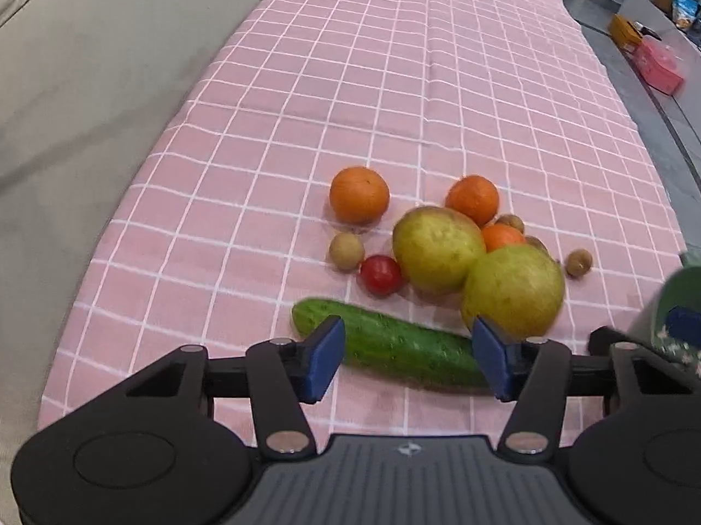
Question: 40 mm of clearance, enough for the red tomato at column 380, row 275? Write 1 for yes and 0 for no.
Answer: 1

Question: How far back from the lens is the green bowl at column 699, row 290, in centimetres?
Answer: Roughly 29.9 cm from the viewpoint.

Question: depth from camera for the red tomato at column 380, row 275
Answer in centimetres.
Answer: It's 28.3 cm away.

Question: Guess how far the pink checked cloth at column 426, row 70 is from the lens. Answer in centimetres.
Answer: 49.0 cm, roughly.

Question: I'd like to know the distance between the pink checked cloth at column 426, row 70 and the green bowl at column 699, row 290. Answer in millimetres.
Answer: 401 mm or so.

